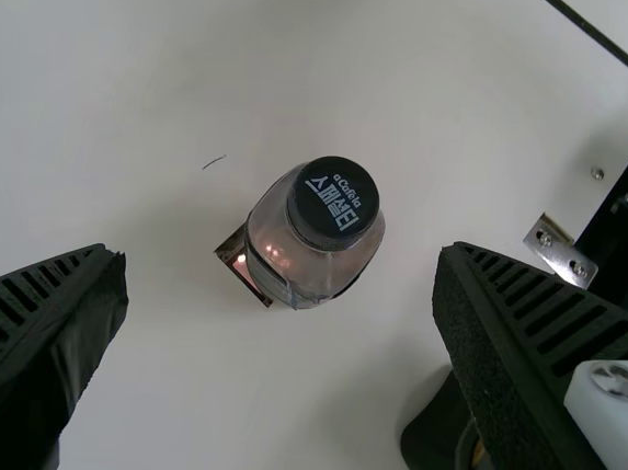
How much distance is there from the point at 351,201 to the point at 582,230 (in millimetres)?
314

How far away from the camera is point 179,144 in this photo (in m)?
0.347

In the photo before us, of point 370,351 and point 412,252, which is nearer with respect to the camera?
point 370,351

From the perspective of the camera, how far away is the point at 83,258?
0.107 metres

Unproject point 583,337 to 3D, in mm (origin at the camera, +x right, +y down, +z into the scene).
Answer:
(48, 18, 77)

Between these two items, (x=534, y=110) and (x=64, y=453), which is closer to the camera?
(x=64, y=453)

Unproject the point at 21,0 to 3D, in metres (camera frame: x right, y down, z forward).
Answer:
(-0.252, -0.202, 0.354)

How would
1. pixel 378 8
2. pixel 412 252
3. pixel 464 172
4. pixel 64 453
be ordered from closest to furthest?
1. pixel 64 453
2. pixel 412 252
3. pixel 464 172
4. pixel 378 8

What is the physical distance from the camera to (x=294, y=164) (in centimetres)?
35.9

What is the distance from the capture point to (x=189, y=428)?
298 millimetres

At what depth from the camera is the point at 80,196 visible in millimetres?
323

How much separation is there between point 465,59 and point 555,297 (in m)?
0.395

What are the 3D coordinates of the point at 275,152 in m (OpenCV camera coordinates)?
(-0.033, -0.070, 0.360)

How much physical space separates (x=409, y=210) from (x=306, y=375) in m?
0.159

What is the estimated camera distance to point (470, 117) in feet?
1.323

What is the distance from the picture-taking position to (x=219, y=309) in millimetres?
321

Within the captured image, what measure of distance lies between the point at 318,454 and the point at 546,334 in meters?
0.270

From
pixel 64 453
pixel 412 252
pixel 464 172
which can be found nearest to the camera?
pixel 64 453

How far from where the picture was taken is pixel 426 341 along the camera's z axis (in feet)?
1.124

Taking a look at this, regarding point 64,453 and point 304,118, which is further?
point 304,118

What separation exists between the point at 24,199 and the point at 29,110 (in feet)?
0.250

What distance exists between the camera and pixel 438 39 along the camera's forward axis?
1.379ft

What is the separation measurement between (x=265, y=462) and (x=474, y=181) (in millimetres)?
286
